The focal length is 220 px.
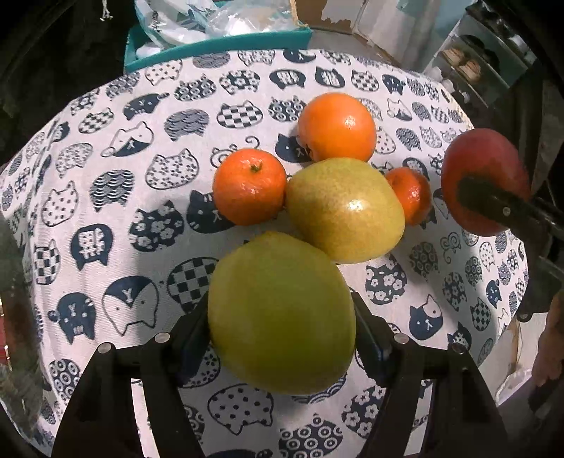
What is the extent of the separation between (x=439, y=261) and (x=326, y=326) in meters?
0.167

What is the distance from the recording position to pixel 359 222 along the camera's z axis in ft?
0.356

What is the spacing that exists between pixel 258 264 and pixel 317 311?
1.17 inches

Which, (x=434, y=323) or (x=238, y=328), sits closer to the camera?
(x=238, y=328)

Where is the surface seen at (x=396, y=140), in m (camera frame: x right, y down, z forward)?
(0.134, -0.113, 0.206)

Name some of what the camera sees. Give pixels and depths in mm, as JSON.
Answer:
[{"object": "yellow pear", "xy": [344, 210], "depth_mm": 107}, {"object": "orange", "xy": [337, 127], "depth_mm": 124}, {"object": "cat-print tablecloth", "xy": [106, 211], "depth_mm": 120}, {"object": "green pear", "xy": [280, 314], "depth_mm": 75}, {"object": "smaller mandarin", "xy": [411, 199], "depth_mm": 138}]

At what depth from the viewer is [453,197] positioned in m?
0.103

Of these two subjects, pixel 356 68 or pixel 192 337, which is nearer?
pixel 192 337

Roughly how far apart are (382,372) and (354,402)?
8.1 cm

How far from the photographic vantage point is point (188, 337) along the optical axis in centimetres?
7.4

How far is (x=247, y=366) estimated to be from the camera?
0.074 metres

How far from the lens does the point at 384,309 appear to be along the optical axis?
145 millimetres

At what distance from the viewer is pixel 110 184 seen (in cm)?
12.5

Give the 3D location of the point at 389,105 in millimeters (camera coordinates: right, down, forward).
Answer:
(142, -172, 217)

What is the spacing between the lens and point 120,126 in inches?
5.47

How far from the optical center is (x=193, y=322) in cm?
8.3

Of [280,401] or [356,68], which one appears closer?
[280,401]
